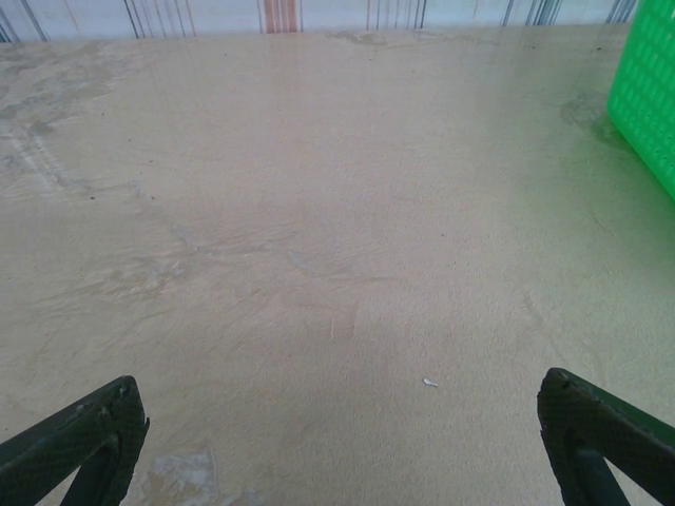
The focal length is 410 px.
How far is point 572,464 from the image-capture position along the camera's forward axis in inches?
3.21

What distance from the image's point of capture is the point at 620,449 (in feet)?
0.226

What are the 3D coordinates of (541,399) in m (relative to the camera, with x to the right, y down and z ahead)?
(0.047, 0.034, 0.092)

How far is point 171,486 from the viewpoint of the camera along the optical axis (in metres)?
0.142

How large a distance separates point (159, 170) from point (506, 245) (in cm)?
20.3

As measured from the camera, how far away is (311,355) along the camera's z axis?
17.3 cm

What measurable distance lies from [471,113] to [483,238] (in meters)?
0.118

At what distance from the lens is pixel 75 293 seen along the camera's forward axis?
191 millimetres

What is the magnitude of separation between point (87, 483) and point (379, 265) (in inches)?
5.81

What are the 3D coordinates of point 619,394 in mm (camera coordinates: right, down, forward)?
(115, 58, 163)

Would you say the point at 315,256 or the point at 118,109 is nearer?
the point at 315,256

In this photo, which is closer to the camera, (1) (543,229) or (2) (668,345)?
(2) (668,345)

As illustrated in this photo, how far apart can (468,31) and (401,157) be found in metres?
0.198

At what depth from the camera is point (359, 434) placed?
0.153m

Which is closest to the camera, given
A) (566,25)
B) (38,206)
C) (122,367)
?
(122,367)

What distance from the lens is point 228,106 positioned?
11.47 inches

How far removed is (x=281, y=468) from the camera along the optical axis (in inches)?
5.73

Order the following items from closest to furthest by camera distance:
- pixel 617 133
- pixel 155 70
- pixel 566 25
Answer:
pixel 617 133, pixel 155 70, pixel 566 25

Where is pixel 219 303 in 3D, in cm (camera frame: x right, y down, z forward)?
(-5.2, 2.4, 18.9)

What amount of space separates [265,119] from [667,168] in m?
0.246

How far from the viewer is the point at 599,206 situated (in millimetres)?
230

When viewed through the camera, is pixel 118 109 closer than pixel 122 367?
No

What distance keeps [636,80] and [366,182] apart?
0.566ft
